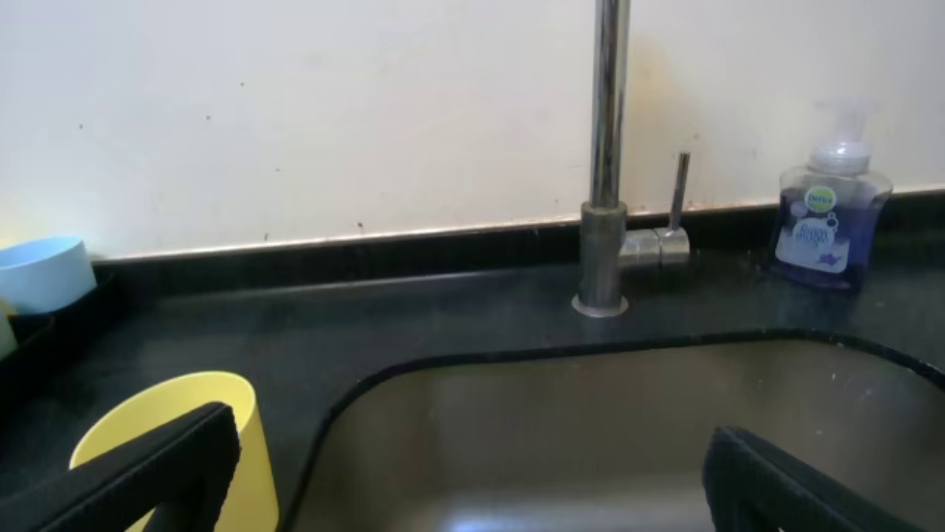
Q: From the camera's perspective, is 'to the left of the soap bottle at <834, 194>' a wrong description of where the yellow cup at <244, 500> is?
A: No
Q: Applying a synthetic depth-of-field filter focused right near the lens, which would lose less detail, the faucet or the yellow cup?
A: The yellow cup
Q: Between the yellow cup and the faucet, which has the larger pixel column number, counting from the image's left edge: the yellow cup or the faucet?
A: The faucet
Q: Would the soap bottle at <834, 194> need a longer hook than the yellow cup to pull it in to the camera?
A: Yes
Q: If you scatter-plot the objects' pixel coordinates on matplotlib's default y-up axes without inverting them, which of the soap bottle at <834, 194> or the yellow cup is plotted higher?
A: The yellow cup
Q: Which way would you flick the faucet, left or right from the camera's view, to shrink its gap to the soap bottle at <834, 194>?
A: Right
